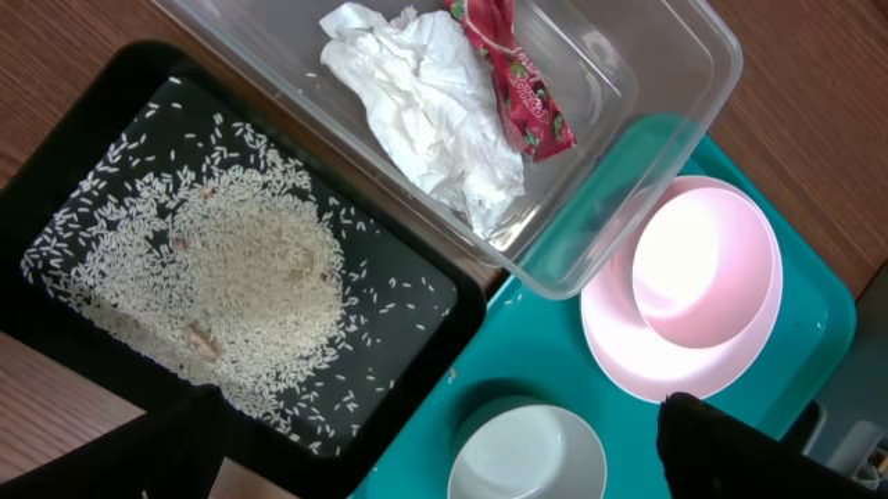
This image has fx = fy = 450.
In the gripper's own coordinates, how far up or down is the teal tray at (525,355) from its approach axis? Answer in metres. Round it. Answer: The up/down offset of the teal tray at (525,355) from the tool axis, in the gripper's own frame, is 0.16 m down.
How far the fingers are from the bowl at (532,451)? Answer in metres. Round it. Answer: It's 0.31 m.
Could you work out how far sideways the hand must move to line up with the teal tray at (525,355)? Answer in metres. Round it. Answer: 0.06 m to the right or so.
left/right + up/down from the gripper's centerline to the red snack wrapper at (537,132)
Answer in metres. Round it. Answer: 0.06 m to the right and 0.01 m up in the gripper frame.
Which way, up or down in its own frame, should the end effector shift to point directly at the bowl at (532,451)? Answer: In the gripper frame, pointing straight at the bowl at (532,451) requires the gripper to move down.
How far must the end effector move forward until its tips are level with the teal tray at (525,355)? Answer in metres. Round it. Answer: Still 0.22 m.
